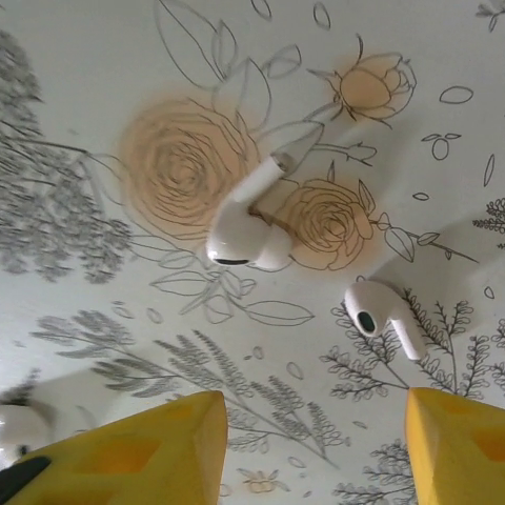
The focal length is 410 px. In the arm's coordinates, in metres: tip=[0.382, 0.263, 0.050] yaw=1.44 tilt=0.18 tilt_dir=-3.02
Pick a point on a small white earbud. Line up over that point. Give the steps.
Small white earbud: at (21, 428)
Spot straight below the gripper: (319, 336)
Error right in the image ≈ -0.098 m
Error up in the image ≈ -0.030 m
Image right, in the arm's axes = (cos(yaw), sin(yaw)) = (cos(1.44), sin(1.44)) = (0.130, 0.991)
Image up, in the arm's axes = (-sin(yaw), cos(yaw)) = (-0.991, 0.130)
Move = error right * image right + error up * image up = -0.098 * (0.130, 0.991) + (-0.030) * (-0.991, 0.130) = (0.017, -0.101) m
Target = tip + move = (0.382, 0.263) + (0.017, -0.101) = (0.399, 0.162) m
Length of the move = sqrt(0.017^2 + (-0.101)^2) = 0.102 m
Lined up before the move (within 0.02 m)? 0.102 >= 0.02, so no
